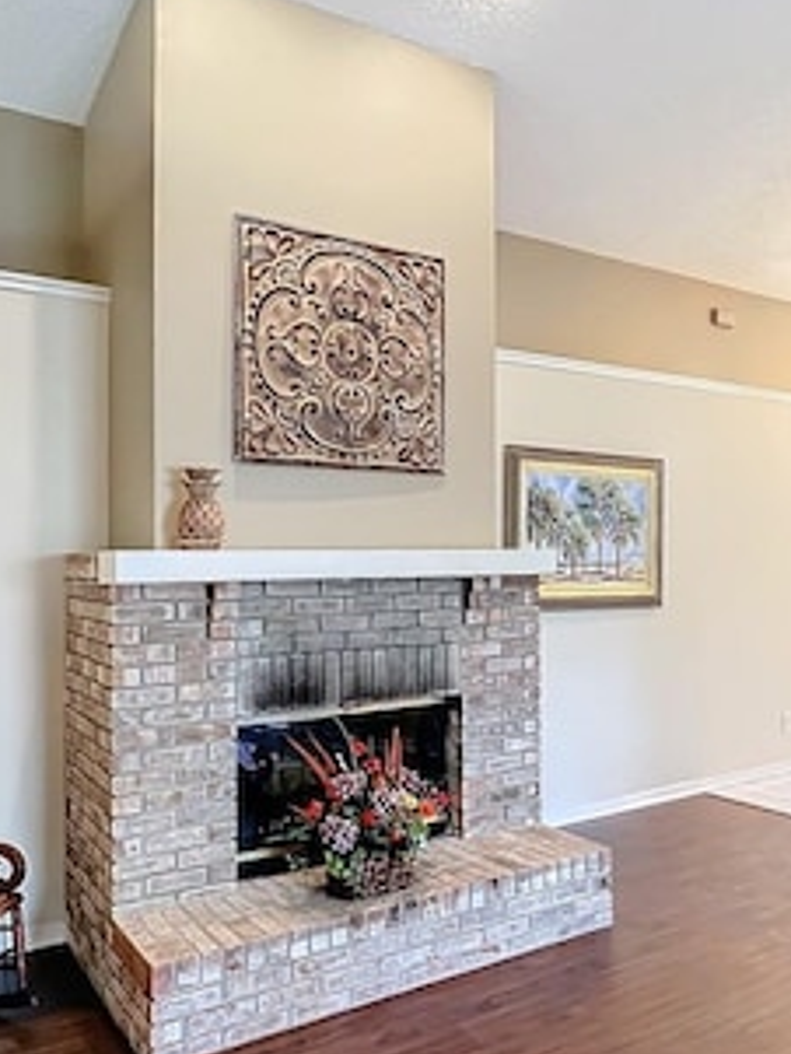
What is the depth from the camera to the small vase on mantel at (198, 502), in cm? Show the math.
Opposite edges: (200, 466), (198, 549)
True span across the line of sight ≈ 30.5 cm
Span in pixels = sqrt((200 - 198)^2 + (549 - 466)^2) = 83 px
Focal length ≈ 950 px
Distance = focal length * true span / span in pixels = 950 * 30.5 / 83 = 349.1 cm
